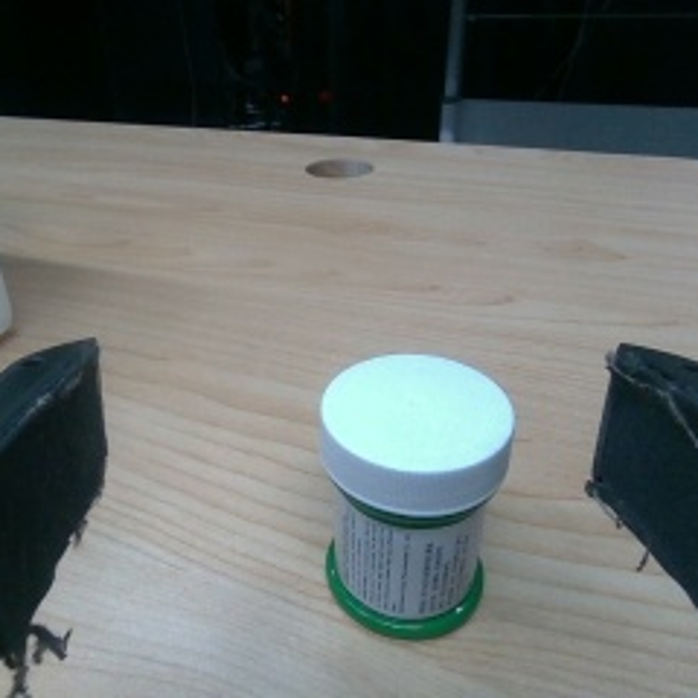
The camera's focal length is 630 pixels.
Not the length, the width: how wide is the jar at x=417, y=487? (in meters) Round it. ~0.03 m
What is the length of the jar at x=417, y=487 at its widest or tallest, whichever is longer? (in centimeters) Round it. ~7 cm
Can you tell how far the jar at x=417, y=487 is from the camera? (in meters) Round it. ~0.12 m
